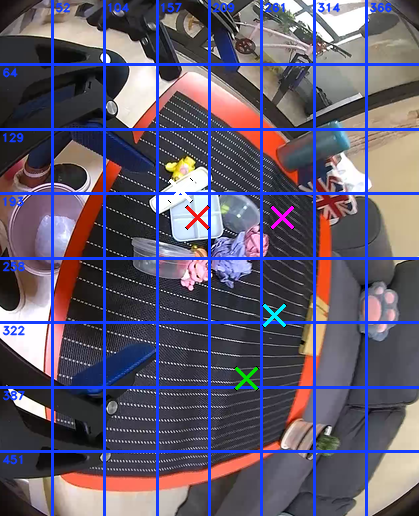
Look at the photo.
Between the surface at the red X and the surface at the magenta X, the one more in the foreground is the surface at the red X.
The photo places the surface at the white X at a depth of 0.215 m.
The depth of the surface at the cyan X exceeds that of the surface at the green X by 0.051 m.
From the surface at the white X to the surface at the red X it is 0.035 m.
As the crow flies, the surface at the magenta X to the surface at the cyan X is 0.177 m.
